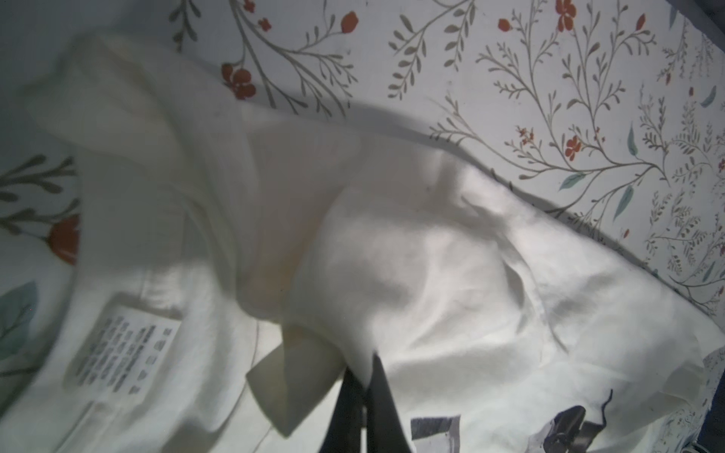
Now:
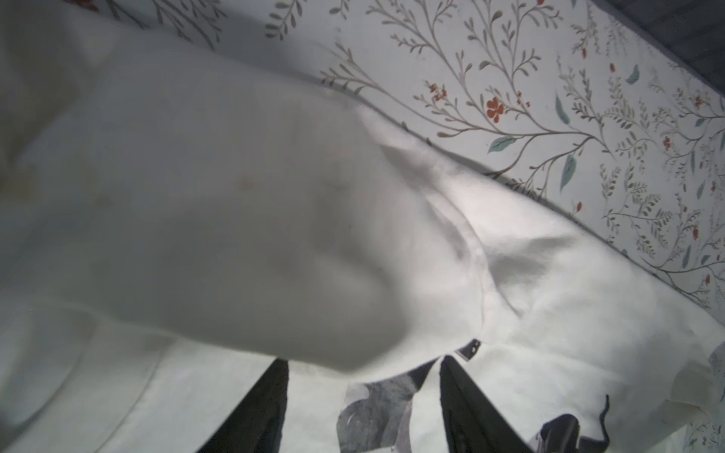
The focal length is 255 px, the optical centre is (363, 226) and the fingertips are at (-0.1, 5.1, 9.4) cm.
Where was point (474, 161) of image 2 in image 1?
[545, 200]
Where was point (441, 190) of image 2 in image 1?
[517, 238]
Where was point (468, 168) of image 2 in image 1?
[544, 214]
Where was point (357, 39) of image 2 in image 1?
[464, 90]
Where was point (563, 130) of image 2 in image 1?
[630, 161]
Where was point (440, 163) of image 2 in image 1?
[522, 212]
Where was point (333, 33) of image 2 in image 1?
[445, 86]
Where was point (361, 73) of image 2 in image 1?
[464, 125]
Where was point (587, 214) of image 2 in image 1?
[631, 240]
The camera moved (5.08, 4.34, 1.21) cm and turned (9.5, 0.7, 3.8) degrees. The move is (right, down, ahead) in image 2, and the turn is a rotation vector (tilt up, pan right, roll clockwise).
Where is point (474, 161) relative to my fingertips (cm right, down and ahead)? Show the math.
Match in image 1: (545, 200)
Lens distortion: small
Without the rotation = (545, 200) rotated by (-9.5, -0.7, -3.8) degrees = (538, 231)
Disparity in y = 231 - 161 = 70 px
Pixels from centre = 231 - 226 = 5 px
Depth = (focal length * move down - pixels from centre * move ahead) / disparity = (255 * 4.34 - 5 * 1.21) / 70 = (1106.7 - 6.05) / 70 = 1100.65 / 70 = 15.7 cm
Right of the camera: about 6.9 cm
Down from the camera: about -3.7 cm
Offset = (right, down, depth) - fingertips = (6.9, -3.7, 15.7) - (-0.1, 5.1, 9.4) = (7.0, -8.8, 6.3) cm
Between the fingers? no
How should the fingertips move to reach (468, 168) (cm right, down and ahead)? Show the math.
Match in image 1: (544, 214)
Lens distortion: small
Without the rotation = (544, 214) rotated by (-9.5, -0.7, -3.8) degrees = (540, 244)
Disparity in y = 244 - 168 = 76 px
Pixels from centre = 244 - 226 = 18 px
Depth = (focal length * move down - pixels from centre * move ahead) / disparity = (255 * 4.34 - 18 * 1.21) / 76 = (1106.7 - 21.78) / 76 = 1084.92 / 76 = 14.3 cm
Right of the camera: about 5.9 cm
Down from the camera: about -3.1 cm
Offset = (right, down, depth) - fingertips = (5.9, -3.1, 14.3) - (-0.1, 5.1, 9.4) = (6.0, -8.2, 4.9) cm
Between the fingers? no
